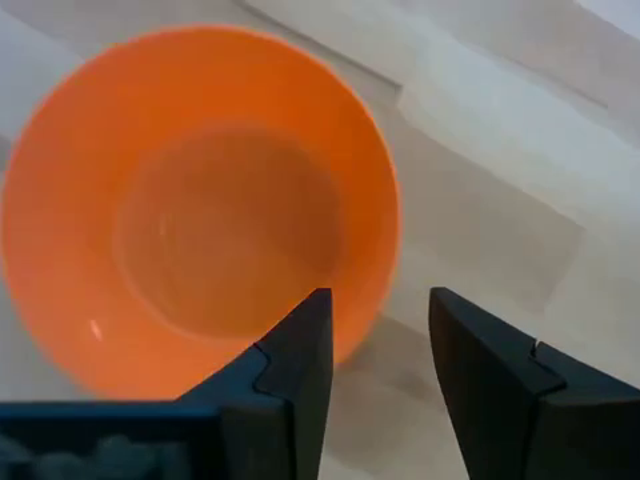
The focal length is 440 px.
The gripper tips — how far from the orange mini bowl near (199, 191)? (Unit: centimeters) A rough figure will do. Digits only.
10
